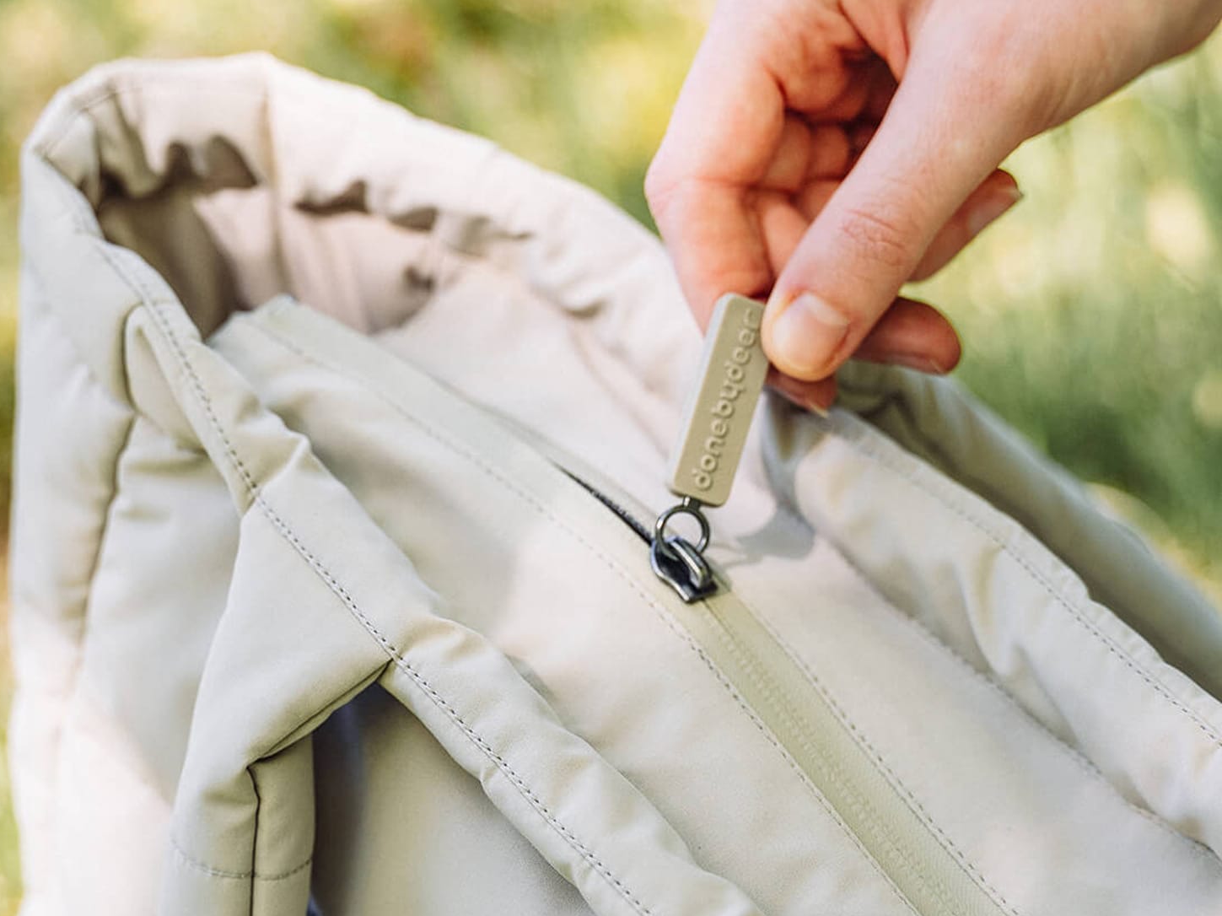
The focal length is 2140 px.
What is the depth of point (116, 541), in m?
0.407
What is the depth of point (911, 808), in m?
0.353
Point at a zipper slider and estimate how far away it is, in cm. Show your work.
Pixel: (709, 442)
Endpoints: (675, 590), (745, 299)
Apparent span = sqrt((745 - 675)**2 + (590 - 299)**2) = 299 px
Actual span ~ 5.4 cm
Distance = focal length * actual span / apparent span = 2140 * 5.4 / 299 = 38.6 cm
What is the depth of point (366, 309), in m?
0.471
